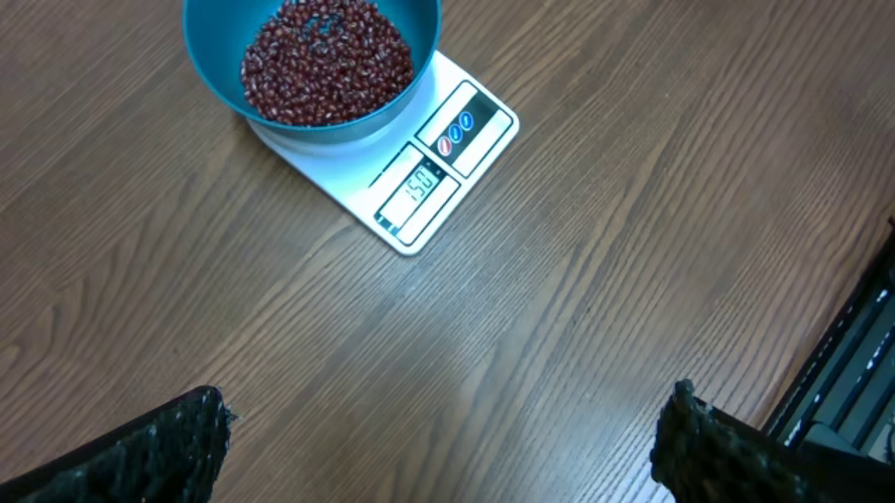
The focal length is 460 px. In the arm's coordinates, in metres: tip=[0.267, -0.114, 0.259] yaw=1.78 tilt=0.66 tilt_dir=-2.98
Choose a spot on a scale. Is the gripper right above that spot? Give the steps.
Scale: pixel (399, 175)
Where the gripper would land: (434, 364)
Offset right in the image ≈ -0.031 m
Offset up in the image ≈ 0.148 m
Image right, in the arm's axes = (cos(yaw), sin(yaw)) = (cos(1.78), sin(1.78)) = (-0.208, 0.978)
Image up, in the arm's axes = (-sin(yaw), cos(yaw)) = (-0.978, -0.208)
Move = offset right × image right + offset up × image up = -0.031 × (-0.208, 0.978) + 0.148 × (-0.978, -0.208) = (-0.138, -0.061) m
Target = tip + move = (0.267, -0.114) + (-0.138, -0.061) = (0.129, -0.175) m
Distance to move = √((-0.138)² + (-0.061)²) = 0.151 m
Lined up (within 0.02 m)? 0.151 ≥ 0.02, so no
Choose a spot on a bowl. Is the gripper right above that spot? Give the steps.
Bowl: pixel (221, 21)
Where the gripper would land: (434, 364)
Offset right in the image ≈ -0.156 m
Offset up in the image ≈ 0.238 m
Image right, in the arm's axes = (cos(yaw), sin(yaw)) = (cos(1.78), sin(1.78)) = (-0.208, 0.978)
Image up, in the arm's axes = (-sin(yaw), cos(yaw)) = (-0.978, -0.208)
Move = offset right × image right + offset up × image up = -0.156 × (-0.208, 0.978) + 0.238 × (-0.978, -0.208) = (-0.200, -0.202) m
Target = tip + move = (0.267, -0.114) + (-0.200, -0.202) = (0.067, -0.316) m
Distance to move = √((-0.200)² + (-0.202)²) = 0.284 m
Lined up (within 0.02 m)? 0.284 ≥ 0.02, so no
